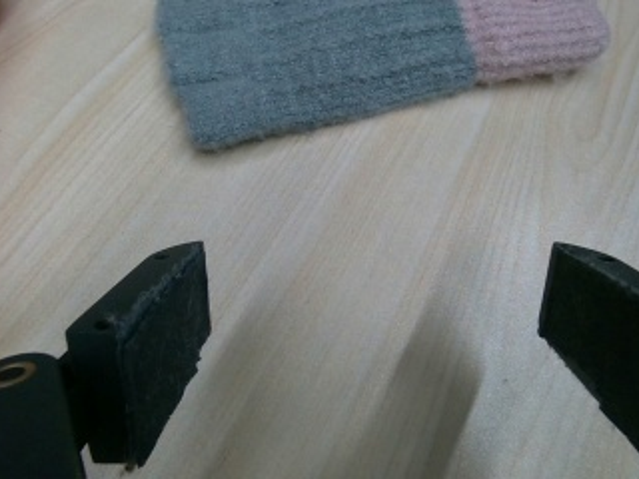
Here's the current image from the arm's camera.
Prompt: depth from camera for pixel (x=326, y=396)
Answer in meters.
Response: 0.114 m

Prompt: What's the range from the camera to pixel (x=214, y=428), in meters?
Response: 0.110 m

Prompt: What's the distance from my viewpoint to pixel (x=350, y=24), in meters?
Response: 0.155 m

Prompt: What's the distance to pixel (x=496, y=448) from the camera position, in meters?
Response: 0.110 m

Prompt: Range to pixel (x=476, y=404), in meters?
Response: 0.114 m

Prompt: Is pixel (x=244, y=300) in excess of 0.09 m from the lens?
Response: Yes

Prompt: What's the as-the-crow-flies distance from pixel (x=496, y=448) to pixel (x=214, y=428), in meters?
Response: 0.073 m

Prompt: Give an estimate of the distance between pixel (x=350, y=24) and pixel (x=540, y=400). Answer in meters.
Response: 0.136 m

